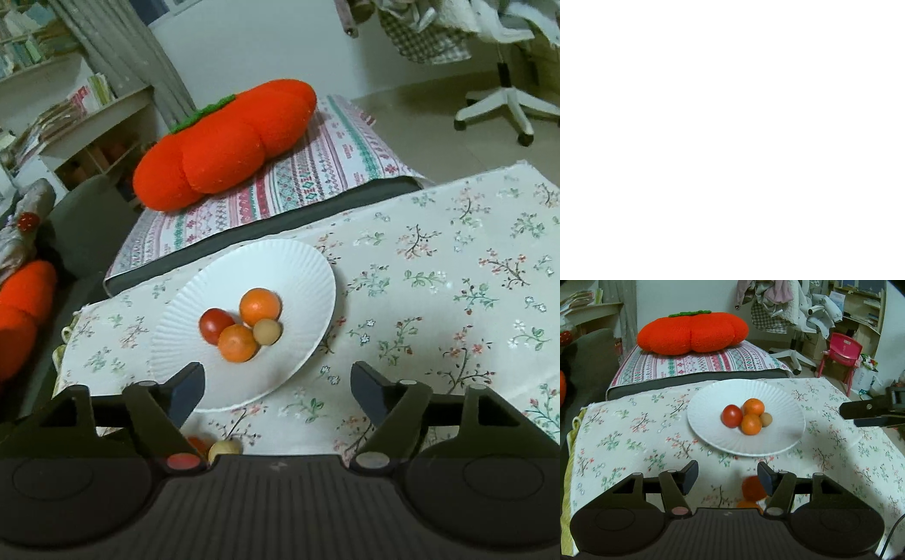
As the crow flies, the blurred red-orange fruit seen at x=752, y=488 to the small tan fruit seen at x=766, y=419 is 0.136m.
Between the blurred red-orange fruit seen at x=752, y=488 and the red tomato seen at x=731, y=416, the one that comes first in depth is the blurred red-orange fruit.
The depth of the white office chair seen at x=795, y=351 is 1.339m.
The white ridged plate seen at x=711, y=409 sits 0.305m from the camera.
